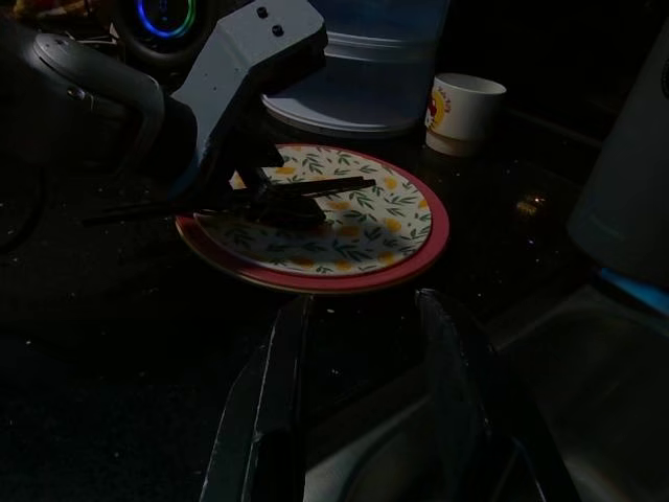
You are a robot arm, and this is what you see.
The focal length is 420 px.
The point at <589, 474> is at a depth of 39.4 centimeters.
distance from the point at <459, 128> to the point at <589, 474> is roughly 37.9 centimeters
Compared with the point at <148, 425>, the point at <615, 153> is farther from the lens by 13.4 centimeters.
From the look of it, the point at <612, 155> is 33.9 centimeters from the camera.
When the point at <525, 219> and the point at <459, 128> are compared by camera distance, the farther is the point at <459, 128>.
